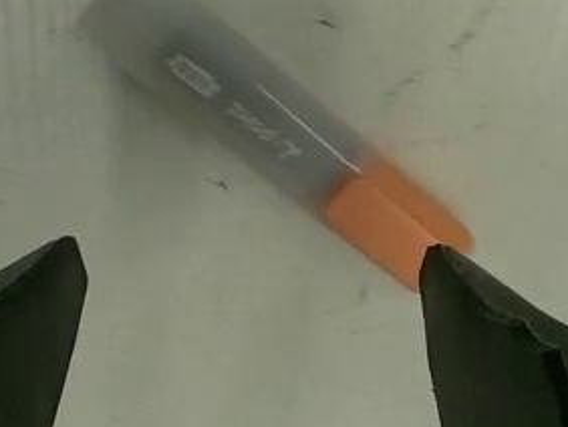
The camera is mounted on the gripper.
Query: How far does point x=139, y=194 lie from the point of view of this shot in inches? No need to be exact. Format: JSON
Result: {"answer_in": 8}
Query: Give me the range from the camera to the orange cap at x=393, y=218. Report lengths in inches. No need to be exact. Format: JSON
Result: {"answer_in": 8}
Query: Out of point x=113, y=244 and point x=103, y=23, which is closer in? Format: JSON
Result: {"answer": "point x=103, y=23"}
Query: Please tell me the depth of point x=204, y=393 as seen from the camera. Report lengths in inches. No need to be exact. Format: JSON
Result: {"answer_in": 10}
